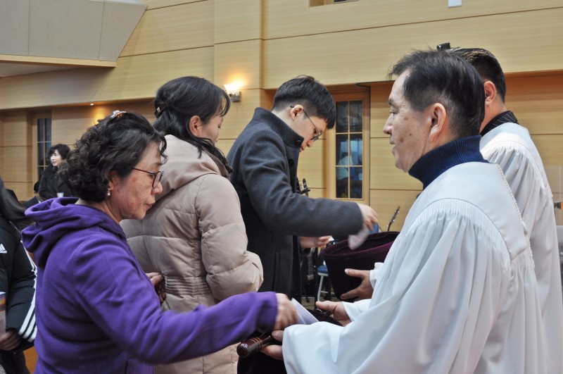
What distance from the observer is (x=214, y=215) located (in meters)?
1.78

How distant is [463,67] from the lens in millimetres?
1281

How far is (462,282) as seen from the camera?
108 centimetres

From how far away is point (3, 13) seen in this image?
8.38m

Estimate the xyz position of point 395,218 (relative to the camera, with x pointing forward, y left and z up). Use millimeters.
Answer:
(6574, -1345, -372)

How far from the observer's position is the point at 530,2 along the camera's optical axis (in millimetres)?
5727

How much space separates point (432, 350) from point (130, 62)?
8340 millimetres

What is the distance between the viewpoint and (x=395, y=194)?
675 cm

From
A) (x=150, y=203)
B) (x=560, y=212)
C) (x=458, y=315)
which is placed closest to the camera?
(x=458, y=315)

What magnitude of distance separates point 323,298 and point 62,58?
18.3 ft

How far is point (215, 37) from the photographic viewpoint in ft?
25.1

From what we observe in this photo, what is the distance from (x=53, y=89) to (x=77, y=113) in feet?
1.83

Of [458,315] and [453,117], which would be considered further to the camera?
[453,117]

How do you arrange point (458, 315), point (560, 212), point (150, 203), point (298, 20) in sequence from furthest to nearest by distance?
point (298, 20) → point (560, 212) → point (150, 203) → point (458, 315)

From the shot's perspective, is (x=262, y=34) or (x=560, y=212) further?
(x=262, y=34)

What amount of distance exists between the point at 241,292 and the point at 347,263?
39 cm

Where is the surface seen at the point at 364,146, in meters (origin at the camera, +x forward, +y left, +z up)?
(7.03, -1.04, 0.51)

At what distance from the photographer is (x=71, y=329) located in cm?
127

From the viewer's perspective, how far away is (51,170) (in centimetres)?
694

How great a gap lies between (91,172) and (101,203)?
9cm

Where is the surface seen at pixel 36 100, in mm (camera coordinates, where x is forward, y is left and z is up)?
(9773, 4288, 1513)

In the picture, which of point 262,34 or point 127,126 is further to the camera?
point 262,34

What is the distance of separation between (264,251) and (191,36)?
6.46m
